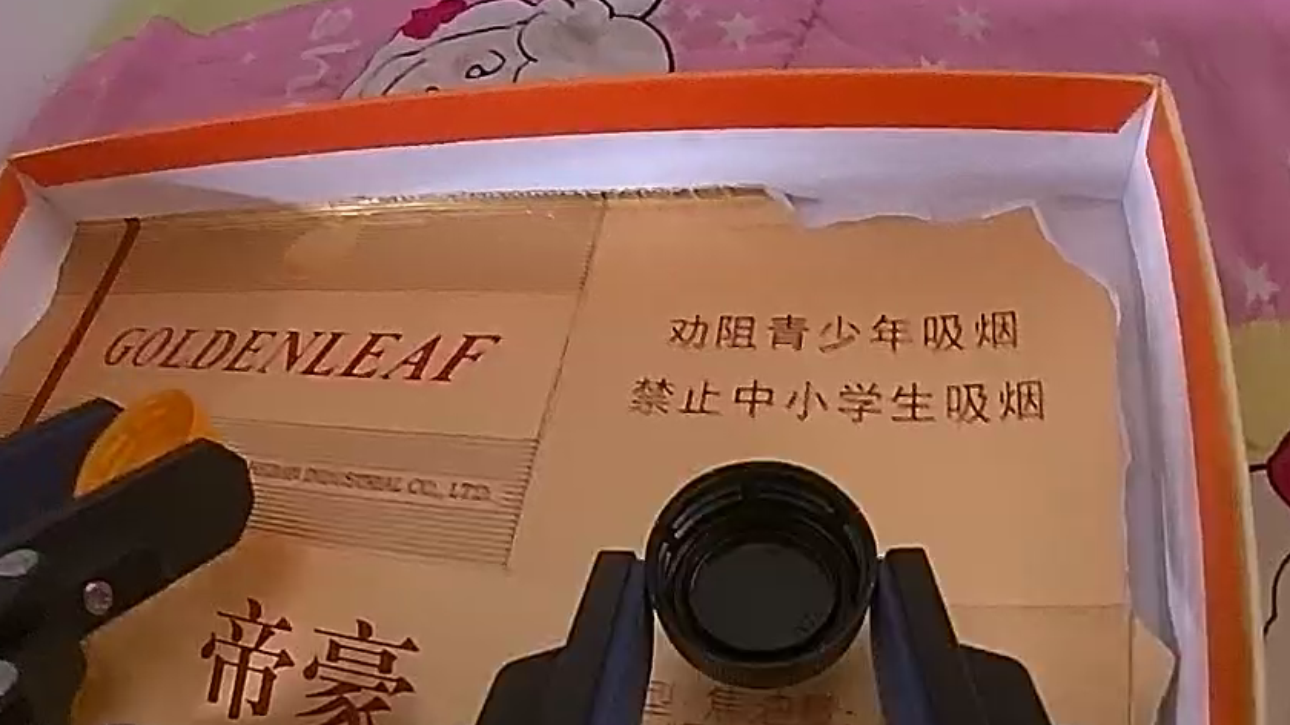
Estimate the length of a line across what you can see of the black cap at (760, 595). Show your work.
Actual size ≈ 3.1 cm
Edges: (760, 463), (760, 690)
Apparent size = 690 - 463 = 227 px
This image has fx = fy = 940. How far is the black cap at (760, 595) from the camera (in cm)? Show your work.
Distance = focal length * actual size / apparent size = 940 * 3.1 / 227 = 12.8 cm
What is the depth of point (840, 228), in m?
0.185
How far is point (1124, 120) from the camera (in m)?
0.162
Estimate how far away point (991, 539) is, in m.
0.146
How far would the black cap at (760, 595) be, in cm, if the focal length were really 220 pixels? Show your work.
Distance = focal length * actual size / apparent size = 220 * 3.1 / 227 = 3.0 cm
